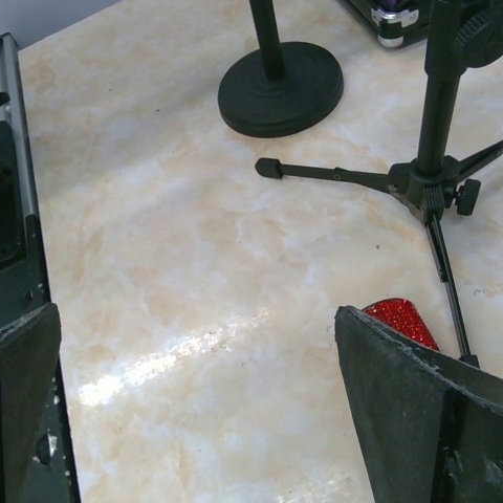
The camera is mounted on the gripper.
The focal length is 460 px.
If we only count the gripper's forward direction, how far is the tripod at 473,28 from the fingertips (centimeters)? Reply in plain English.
Only counting the approach direction, the tripod at 473,28 is forward of the fingertip plane by 9.5 cm.

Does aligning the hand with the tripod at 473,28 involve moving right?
Yep

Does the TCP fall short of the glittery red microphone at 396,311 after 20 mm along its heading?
Yep

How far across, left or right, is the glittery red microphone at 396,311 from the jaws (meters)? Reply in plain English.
The left/right gap between the gripper fingers and the glittery red microphone at 396,311 measures 0.102 m to the right.

